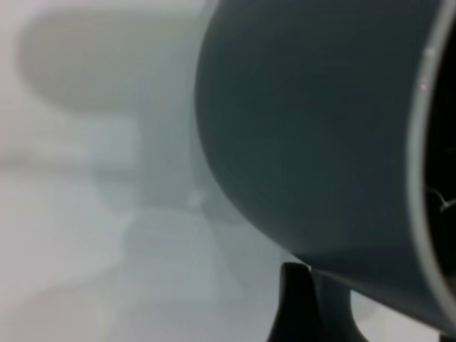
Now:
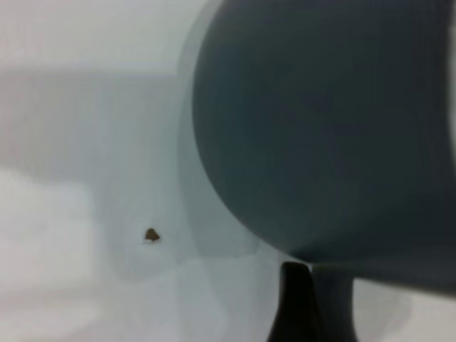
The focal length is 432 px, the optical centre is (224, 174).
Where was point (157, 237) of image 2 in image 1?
out of view
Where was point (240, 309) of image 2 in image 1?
out of view
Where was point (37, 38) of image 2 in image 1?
out of view
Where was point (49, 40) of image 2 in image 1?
out of view
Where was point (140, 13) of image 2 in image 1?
out of view
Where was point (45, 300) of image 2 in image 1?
out of view
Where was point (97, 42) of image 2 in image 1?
out of view
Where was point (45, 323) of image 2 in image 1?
out of view
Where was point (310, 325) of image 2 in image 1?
on the gripper
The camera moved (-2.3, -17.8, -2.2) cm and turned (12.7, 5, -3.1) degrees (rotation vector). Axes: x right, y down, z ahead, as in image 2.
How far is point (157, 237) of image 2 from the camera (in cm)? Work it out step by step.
In image 1: out of view, so can't triangulate
Depth by eye: about 16.8 cm
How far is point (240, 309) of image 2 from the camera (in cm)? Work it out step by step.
In image 1: out of view, so can't triangulate
Depth by eye: about 18.3 cm
